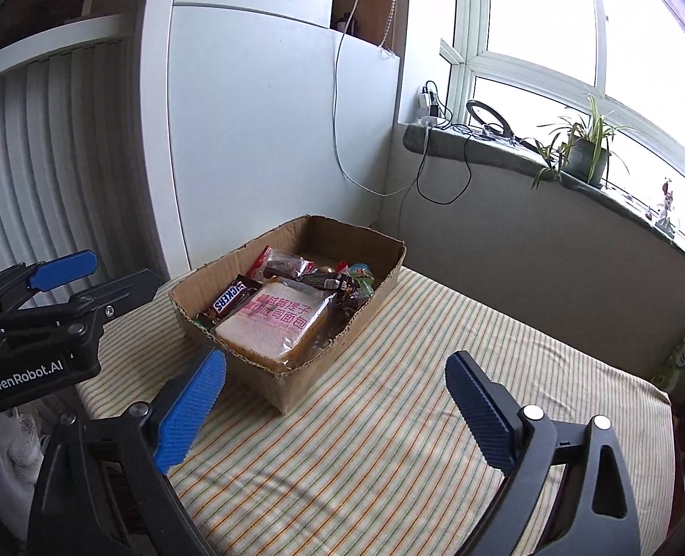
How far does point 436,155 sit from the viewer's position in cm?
68.8

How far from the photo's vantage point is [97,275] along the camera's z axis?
359mm

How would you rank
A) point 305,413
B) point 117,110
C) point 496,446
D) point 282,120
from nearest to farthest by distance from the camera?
point 496,446 → point 305,413 → point 117,110 → point 282,120

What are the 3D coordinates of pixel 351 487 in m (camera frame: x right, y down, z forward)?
(0.009, 0.165, 0.180)

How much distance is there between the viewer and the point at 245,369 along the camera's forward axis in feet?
0.698

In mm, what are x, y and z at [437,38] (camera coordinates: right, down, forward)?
(348, -843, 699)

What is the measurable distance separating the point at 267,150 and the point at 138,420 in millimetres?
453

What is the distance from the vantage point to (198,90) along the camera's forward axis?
0.275m

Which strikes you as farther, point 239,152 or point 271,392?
point 239,152

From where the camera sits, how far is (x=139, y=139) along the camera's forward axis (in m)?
0.246

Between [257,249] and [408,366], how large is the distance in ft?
0.778

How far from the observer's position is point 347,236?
419 mm

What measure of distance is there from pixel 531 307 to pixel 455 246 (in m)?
0.292

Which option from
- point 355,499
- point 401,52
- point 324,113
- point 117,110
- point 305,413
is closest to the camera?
point 355,499

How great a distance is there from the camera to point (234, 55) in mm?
284

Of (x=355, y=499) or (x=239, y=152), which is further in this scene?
(x=239, y=152)

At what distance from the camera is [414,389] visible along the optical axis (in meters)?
0.267

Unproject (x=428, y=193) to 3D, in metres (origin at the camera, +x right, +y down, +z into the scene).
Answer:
(0.241, -0.234, 0.745)

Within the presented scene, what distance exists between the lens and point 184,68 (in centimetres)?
24.0

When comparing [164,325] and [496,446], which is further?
[164,325]

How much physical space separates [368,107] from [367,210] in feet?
0.982

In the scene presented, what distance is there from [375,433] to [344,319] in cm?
13.2

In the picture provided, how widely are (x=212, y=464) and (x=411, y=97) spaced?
938 mm
